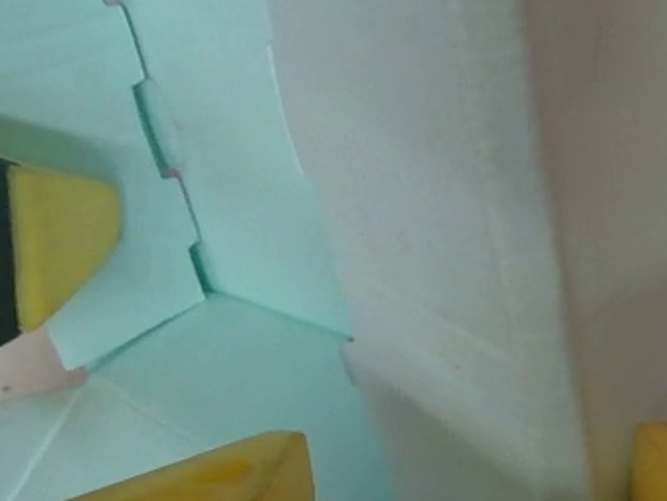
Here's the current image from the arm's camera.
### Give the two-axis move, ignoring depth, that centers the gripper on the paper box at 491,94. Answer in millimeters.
Right: 2 mm, up: 46 mm.

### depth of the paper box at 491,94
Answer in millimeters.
~75 mm.

